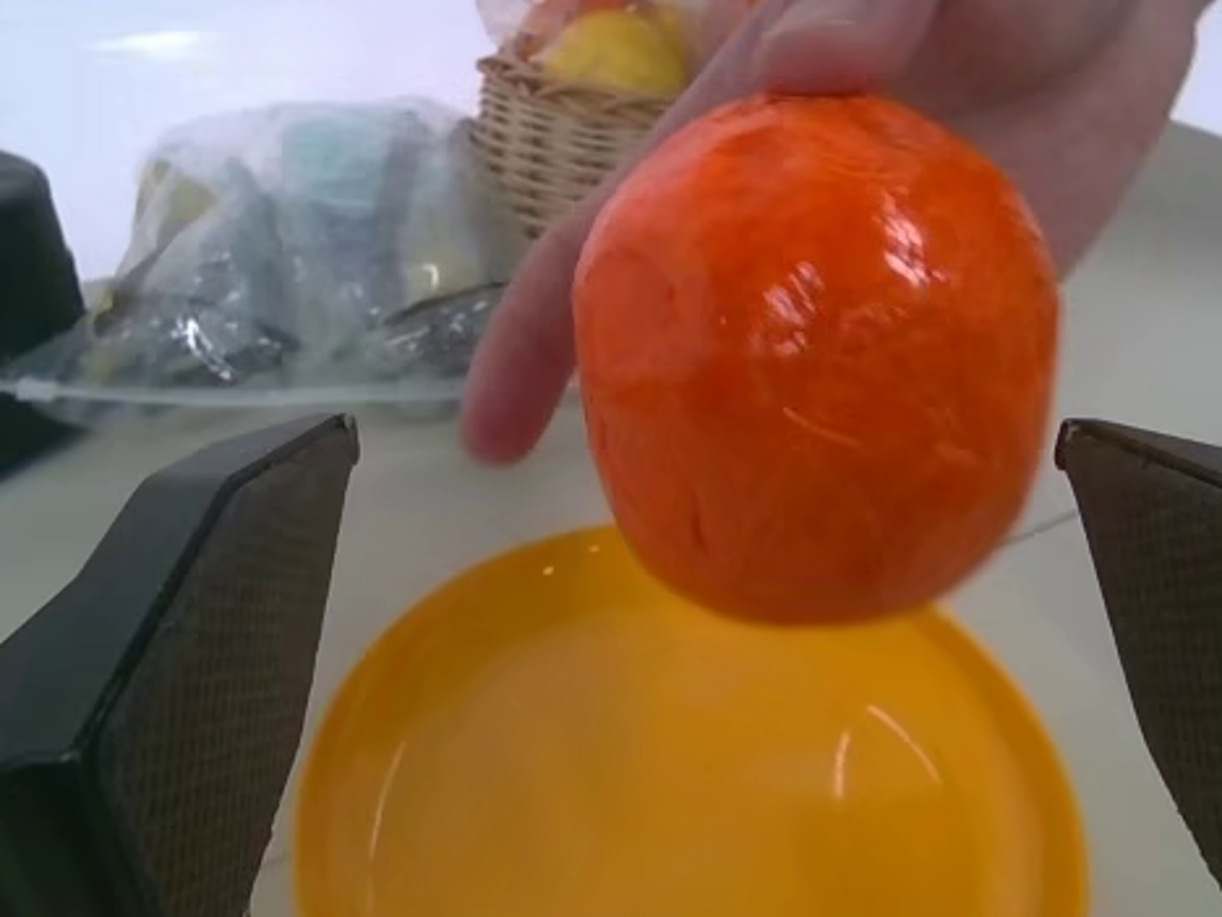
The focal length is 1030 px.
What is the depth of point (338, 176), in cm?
53.9
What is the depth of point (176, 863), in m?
0.064
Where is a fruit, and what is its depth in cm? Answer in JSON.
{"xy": [815, 286], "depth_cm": 9.5}
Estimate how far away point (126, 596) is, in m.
0.065
